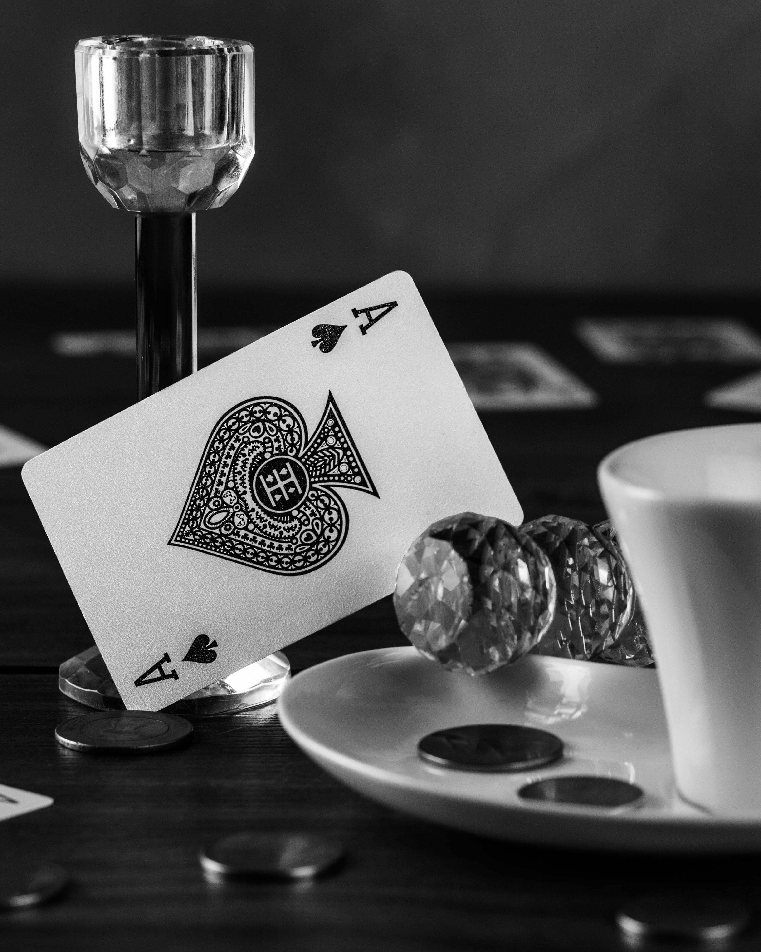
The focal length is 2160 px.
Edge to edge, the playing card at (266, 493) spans 2.1 inches.
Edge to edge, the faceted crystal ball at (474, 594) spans 1.1 inches.
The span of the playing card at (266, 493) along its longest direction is 3.3 inches.
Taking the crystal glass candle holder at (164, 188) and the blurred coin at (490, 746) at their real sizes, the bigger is the crystal glass candle holder.
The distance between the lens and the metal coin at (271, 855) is 13.4 inches.
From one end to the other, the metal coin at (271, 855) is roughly 0.9 inches.
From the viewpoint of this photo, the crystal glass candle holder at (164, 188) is 16.7 inches away.
